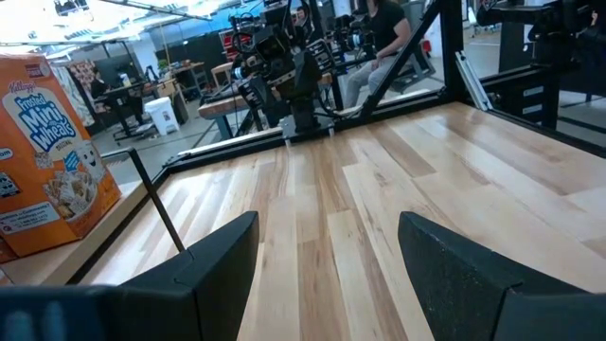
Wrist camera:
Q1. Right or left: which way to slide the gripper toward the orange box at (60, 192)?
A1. left

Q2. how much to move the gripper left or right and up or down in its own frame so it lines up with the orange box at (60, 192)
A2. 0.171 meters left, 0.025 meters down

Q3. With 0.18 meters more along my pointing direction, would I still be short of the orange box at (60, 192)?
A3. No

